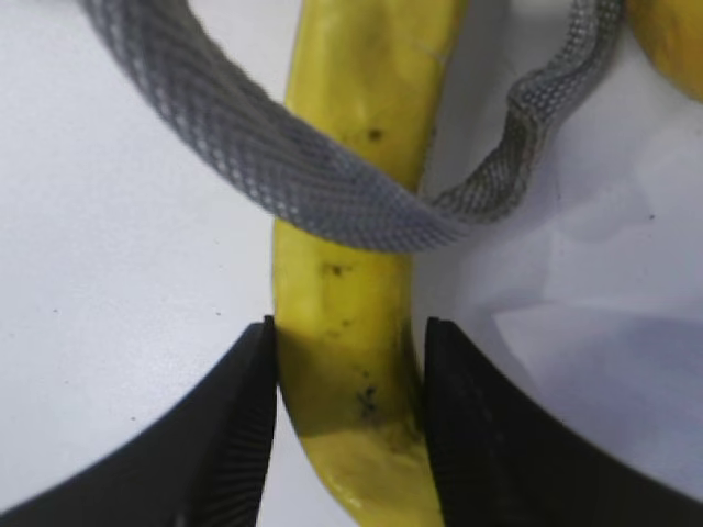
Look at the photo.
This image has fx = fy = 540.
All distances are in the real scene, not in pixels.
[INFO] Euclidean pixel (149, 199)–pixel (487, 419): 11.1 cm
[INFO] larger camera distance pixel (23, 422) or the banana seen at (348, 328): Pixel (23, 422)
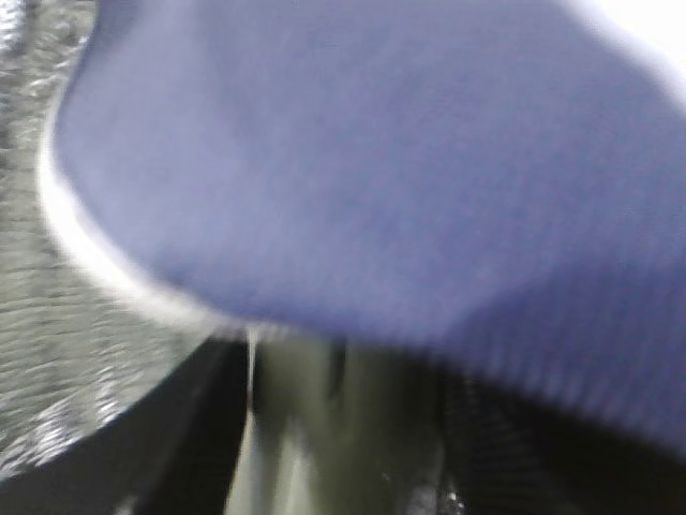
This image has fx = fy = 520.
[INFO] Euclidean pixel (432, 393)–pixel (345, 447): 2.1 cm
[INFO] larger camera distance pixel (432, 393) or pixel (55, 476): Pixel (432, 393)
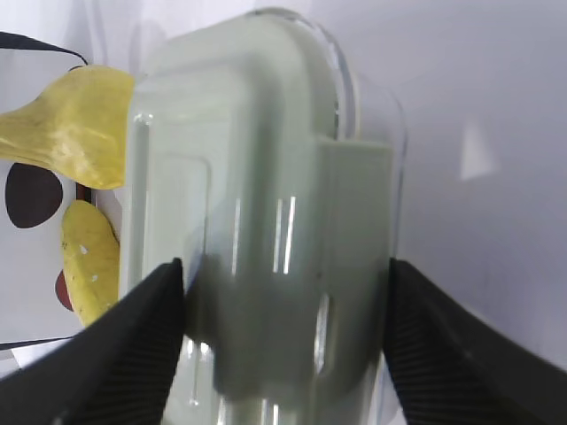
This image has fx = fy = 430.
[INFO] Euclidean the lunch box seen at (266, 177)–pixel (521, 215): 6.9 cm
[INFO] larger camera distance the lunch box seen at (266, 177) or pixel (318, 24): Pixel (318, 24)
